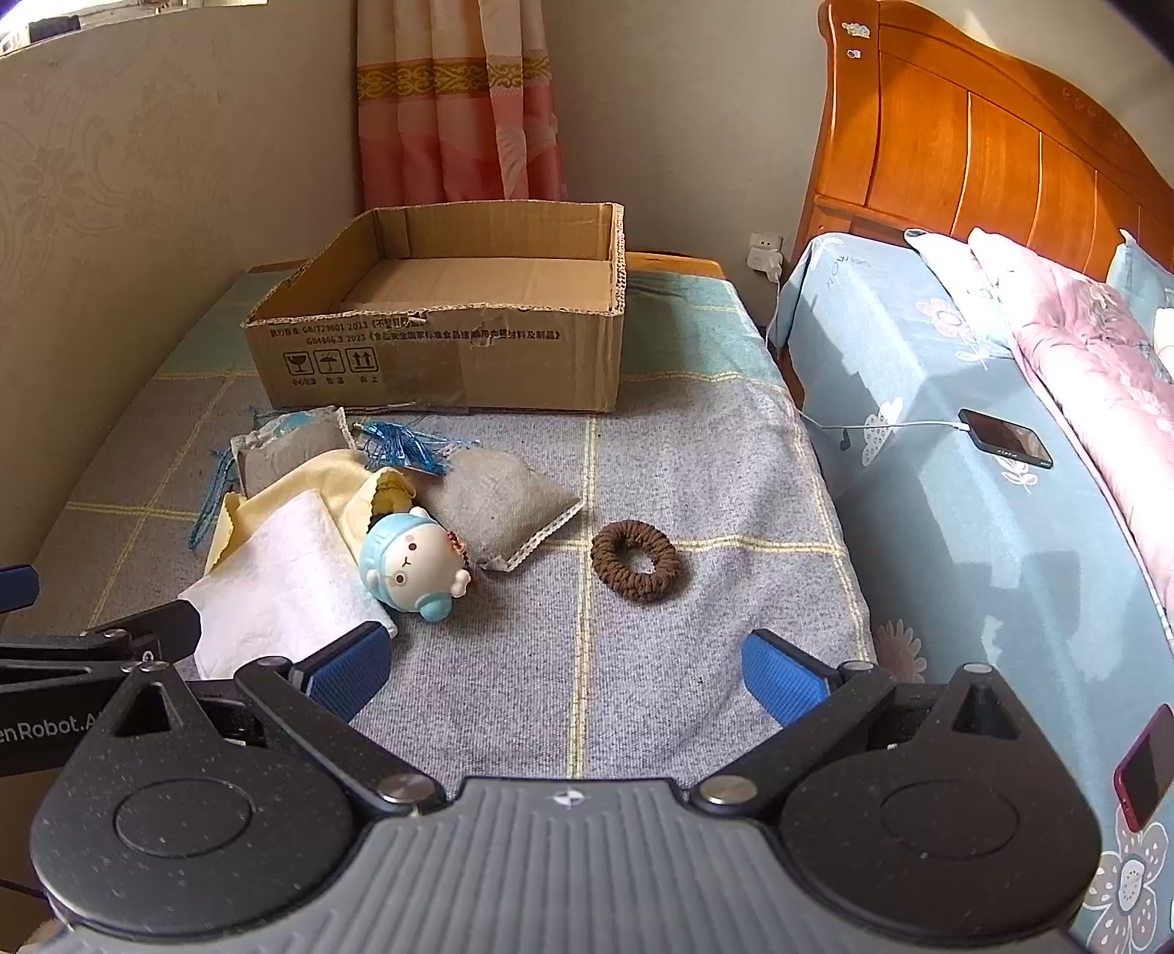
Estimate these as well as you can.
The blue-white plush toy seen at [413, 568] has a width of 49 mm.
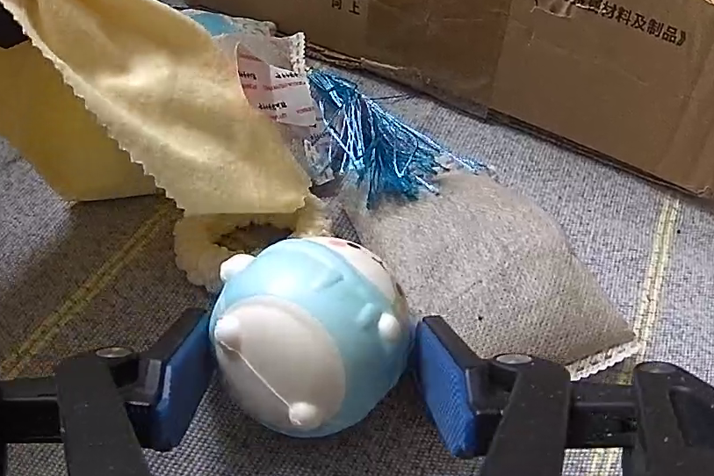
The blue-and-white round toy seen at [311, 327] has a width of 40 mm.
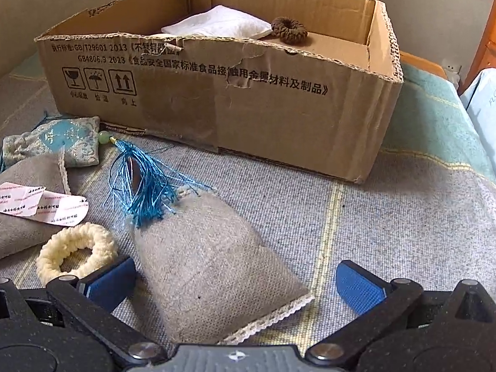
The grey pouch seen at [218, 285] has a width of 58 mm.
